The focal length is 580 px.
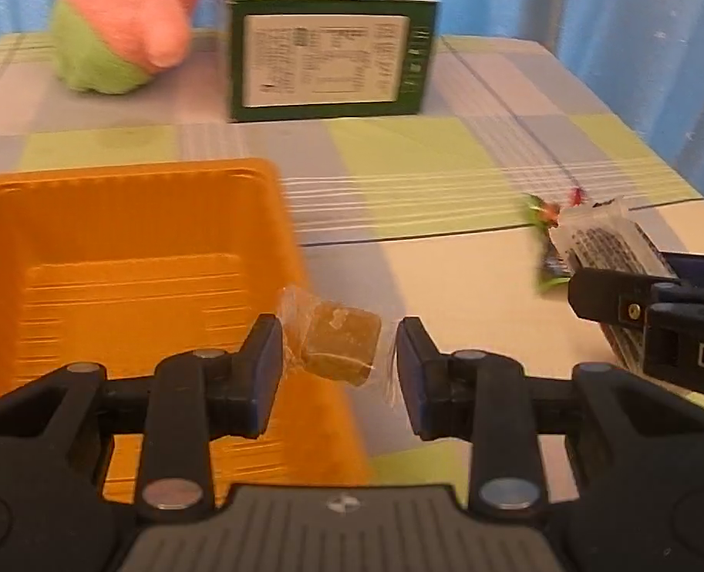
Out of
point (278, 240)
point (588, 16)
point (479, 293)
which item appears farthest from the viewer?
point (588, 16)

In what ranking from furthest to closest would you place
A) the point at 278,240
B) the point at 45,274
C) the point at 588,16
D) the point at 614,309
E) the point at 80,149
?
the point at 588,16 → the point at 80,149 → the point at 45,274 → the point at 278,240 → the point at 614,309

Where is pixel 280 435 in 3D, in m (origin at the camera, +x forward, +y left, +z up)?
(0.320, 0.040, -0.086)

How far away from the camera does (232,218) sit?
40.0 cm

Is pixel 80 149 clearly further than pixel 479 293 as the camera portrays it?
Yes

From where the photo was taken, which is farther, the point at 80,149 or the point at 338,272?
the point at 80,149

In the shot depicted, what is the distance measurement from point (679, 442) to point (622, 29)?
980 mm

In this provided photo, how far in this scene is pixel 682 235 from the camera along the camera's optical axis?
49.9 centimetres

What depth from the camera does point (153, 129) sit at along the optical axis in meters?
0.51

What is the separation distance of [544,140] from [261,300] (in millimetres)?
377

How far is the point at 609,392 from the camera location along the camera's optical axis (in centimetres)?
8.7

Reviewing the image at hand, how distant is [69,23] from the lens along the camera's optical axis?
0.49m

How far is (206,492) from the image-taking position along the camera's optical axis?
0.07m

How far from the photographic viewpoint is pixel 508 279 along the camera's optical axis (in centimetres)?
43.6

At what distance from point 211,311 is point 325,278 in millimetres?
86

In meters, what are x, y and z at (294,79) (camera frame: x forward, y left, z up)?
(0.518, 0.054, 0.195)

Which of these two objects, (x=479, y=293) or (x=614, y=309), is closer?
(x=614, y=309)

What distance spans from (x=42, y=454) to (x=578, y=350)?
38.8cm

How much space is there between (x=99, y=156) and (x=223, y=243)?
168mm

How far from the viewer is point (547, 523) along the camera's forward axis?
0.202ft

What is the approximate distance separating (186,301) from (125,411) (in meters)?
0.30

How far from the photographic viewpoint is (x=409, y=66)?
1.775 ft

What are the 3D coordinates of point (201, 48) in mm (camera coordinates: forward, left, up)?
(632, 182, 281)
